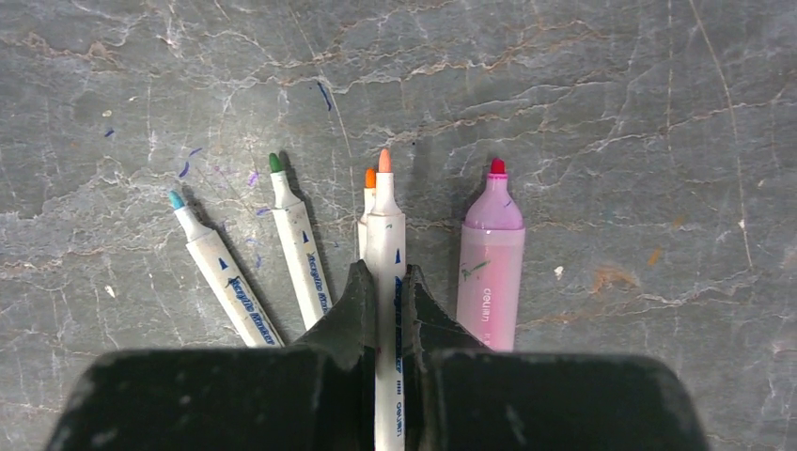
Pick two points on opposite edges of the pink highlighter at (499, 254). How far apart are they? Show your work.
Real size ≈ 2.3 cm
Opposite edges: (461, 251), (522, 256)
Apparent size = √((522 - 461)² + (256 - 251)²) = 61 px
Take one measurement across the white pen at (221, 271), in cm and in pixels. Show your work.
Real size ≈ 1.2 cm
Opposite edges: (207, 280), (235, 263)
Apparent size = √((235 - 207)² + (280 - 263)²) = 33 px
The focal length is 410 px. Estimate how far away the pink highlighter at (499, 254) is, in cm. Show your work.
Depth = focal length · real size / apparent size = 410 · 2.3 / 61 = 15.5 cm
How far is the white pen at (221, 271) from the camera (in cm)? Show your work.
Depth = focal length · real size / apparent size = 410 · 1.2 / 33 = 14.9 cm
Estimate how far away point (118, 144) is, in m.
0.158
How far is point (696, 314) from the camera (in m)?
0.168
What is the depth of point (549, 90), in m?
0.148
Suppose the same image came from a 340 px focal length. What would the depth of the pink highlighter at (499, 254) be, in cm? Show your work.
Depth = focal length · real size / apparent size = 340 · 2.3 / 61 = 12.8 cm
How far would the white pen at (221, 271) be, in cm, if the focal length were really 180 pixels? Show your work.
Depth = focal length · real size / apparent size = 180 · 1.2 / 33 = 6.5 cm
